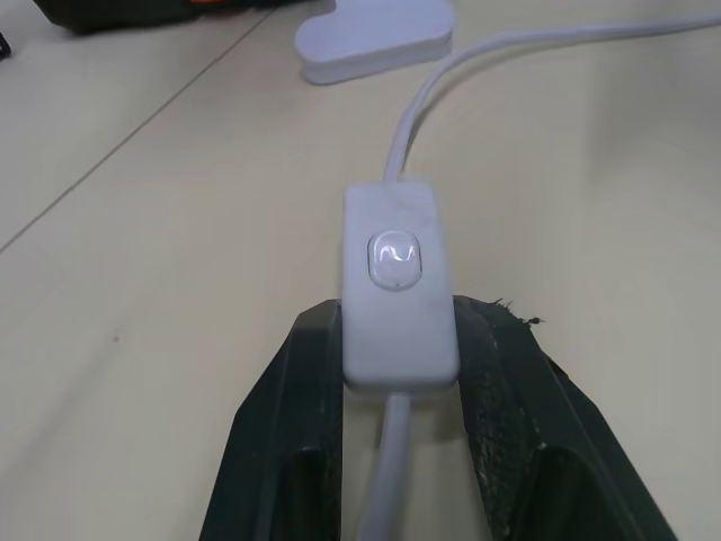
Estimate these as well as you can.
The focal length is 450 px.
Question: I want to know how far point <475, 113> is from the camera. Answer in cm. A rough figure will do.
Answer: 17

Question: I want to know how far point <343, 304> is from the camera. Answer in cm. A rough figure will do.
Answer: 9

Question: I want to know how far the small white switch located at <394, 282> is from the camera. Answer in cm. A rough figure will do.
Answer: 9

